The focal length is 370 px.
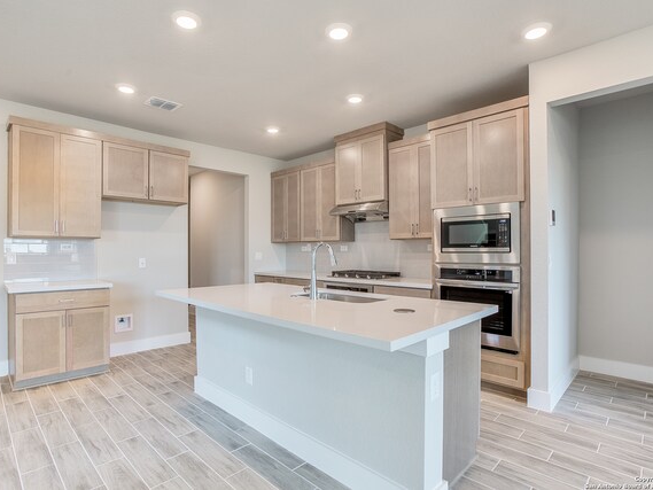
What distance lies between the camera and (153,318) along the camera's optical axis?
14.7 ft

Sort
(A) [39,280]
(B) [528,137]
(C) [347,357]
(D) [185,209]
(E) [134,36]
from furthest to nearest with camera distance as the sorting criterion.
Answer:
(D) [185,209]
(A) [39,280]
(B) [528,137]
(E) [134,36]
(C) [347,357]

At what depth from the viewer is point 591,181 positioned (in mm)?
3659

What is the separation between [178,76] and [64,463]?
2775 millimetres

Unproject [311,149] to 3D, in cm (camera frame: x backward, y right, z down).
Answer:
(-529, -22, -136)

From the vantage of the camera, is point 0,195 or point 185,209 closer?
point 0,195

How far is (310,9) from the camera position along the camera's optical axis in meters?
2.18

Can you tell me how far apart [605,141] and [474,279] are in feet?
6.19

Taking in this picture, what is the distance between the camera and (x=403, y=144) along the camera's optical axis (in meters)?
3.97

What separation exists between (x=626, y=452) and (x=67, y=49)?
4442 mm

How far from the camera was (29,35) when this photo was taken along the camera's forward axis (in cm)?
237

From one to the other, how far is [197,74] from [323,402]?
103 inches

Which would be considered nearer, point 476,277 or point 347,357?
point 347,357

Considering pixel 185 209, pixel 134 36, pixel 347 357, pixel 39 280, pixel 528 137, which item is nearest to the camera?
pixel 347 357

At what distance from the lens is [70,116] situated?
3770mm

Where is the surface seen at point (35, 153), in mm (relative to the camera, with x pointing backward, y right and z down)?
(-3361, -2712, -854)

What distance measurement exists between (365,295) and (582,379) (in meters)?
2.40

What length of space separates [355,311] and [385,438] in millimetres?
613

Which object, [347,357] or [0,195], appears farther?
[0,195]

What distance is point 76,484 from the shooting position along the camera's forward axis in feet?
6.16

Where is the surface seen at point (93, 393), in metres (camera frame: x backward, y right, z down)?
(-3.06, -1.97, 1.25)

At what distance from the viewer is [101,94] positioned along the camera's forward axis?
3.28 m

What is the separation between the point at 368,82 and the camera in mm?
3137
